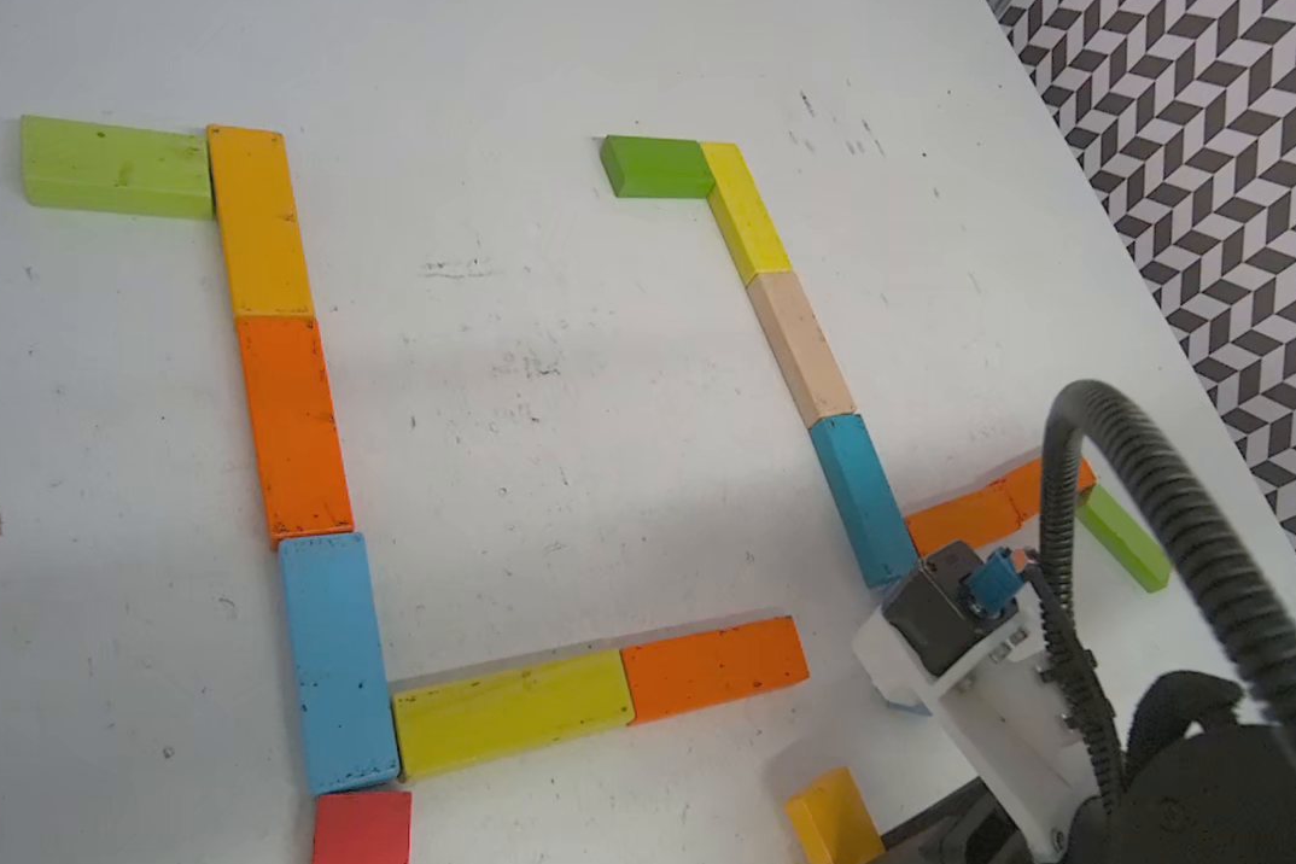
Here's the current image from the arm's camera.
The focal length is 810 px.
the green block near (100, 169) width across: 33mm.
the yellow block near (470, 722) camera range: 299mm.
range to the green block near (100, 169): 316mm.
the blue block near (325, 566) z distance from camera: 295mm.
